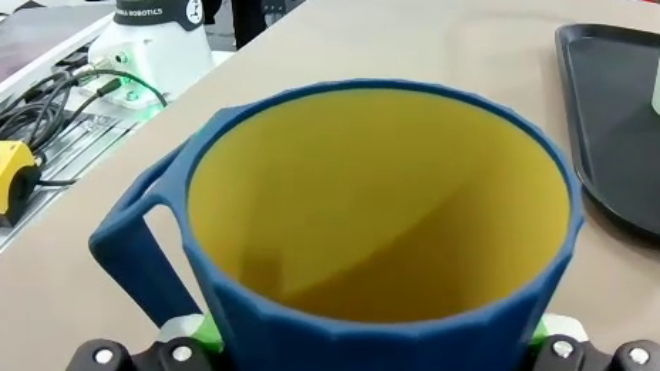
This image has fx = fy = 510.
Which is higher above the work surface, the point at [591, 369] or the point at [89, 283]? the point at [591, 369]
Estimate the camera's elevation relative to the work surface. 17.2 cm
